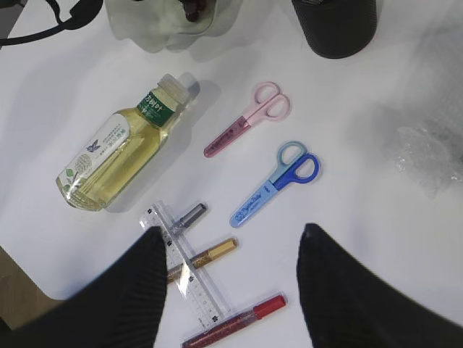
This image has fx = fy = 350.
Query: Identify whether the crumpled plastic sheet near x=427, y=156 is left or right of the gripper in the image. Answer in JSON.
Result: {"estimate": "right"}
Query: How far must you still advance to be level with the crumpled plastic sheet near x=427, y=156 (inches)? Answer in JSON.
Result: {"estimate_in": 8.5}
